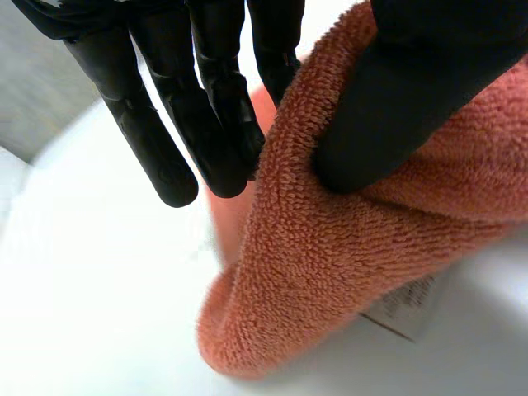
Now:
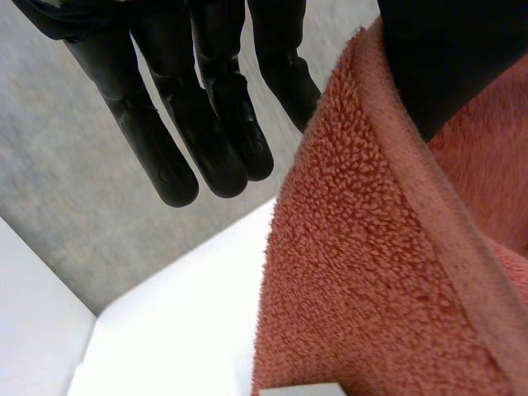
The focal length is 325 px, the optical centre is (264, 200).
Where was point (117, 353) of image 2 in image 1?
[51, 180]
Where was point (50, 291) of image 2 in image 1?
out of view
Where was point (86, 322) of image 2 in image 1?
[18, 168]
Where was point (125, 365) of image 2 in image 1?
[59, 185]
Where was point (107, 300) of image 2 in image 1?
[37, 147]
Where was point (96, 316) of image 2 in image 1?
[28, 163]
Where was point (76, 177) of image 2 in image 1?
out of view
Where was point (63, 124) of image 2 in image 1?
out of view
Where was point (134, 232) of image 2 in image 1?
[43, 65]
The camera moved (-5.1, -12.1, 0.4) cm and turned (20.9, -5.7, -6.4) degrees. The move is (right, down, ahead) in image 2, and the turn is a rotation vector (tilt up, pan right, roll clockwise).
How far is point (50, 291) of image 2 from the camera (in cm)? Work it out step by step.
Same point in image 1: out of view, so can't triangulate
Depth: about 59.7 cm
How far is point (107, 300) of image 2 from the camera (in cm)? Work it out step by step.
Same point in image 1: (37, 147)
Lens distortion: small
Corrected for the turn = (37, 147) rotated by (-20.9, 5.7, 6.4) degrees = (84, 244)
Parallax in y = 244 - 300 = -56 px
Pixels from centre = 244 - 200 = 44 px
Depth = (focal length * move down - pixels from centre * move ahead) / parallax = (325 * (-12.1) - 44 * 0.4) / (-56) = (-3932.5 - 17.6) / (-56) = -3950.1 / (-56) = 70.5 cm
